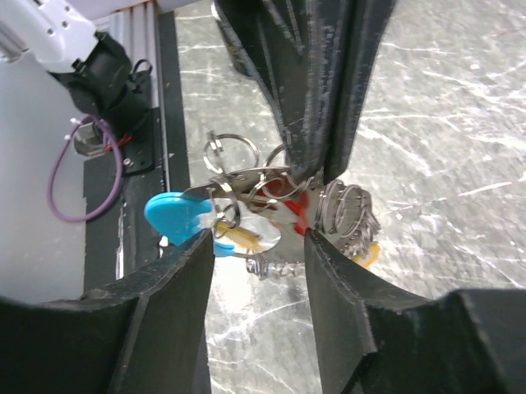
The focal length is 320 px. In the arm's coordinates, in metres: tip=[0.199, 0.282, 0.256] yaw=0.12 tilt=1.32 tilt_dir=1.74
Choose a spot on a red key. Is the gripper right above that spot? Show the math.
Red key: pixel (301, 219)
Spot straight below the gripper: (257, 235)
Error right in the image ≈ 0.021 m
Error up in the image ≈ 0.002 m
Image right, in the arm's axes = (cos(yaw), sin(yaw)) = (cos(0.12), sin(0.12)) = (0.993, 0.120)
Image up, in the arm's axes = (-sin(yaw), cos(yaw)) = (-0.120, 0.993)
Move = error right × image right + error up × image up = 0.021 × (0.993, 0.120) + 0.002 × (-0.120, 0.993) = (0.021, 0.005) m
New position = tip + move = (0.199, 0.282) + (0.021, 0.005) = (0.220, 0.287) m
Distance to move = √(0.021² + 0.005²) = 0.022 m
Lined up (within 0.02 m)? 0.022 ≥ 0.02, so no
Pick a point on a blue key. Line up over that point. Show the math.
Blue key: pixel (173, 215)
Spot straight below the gripper: (257, 235)
Error right in the image ≈ -0.038 m
Error up in the image ≈ 0.008 m
Image right, in the arm's axes = (cos(yaw), sin(yaw)) = (cos(0.12), sin(0.12)) = (0.993, 0.120)
Image up, in the arm's axes = (-sin(yaw), cos(yaw)) = (-0.120, 0.993)
Move = error right × image right + error up × image up = -0.038 × (0.993, 0.120) + 0.008 × (-0.120, 0.993) = (-0.039, 0.003) m
New position = tip + move = (0.199, 0.282) + (-0.039, 0.003) = (0.160, 0.285) m
Distance to move = √((-0.039)² + 0.003²) = 0.039 m
Lined up already (within 0.02 m)? 0.039 ≥ 0.02, so no
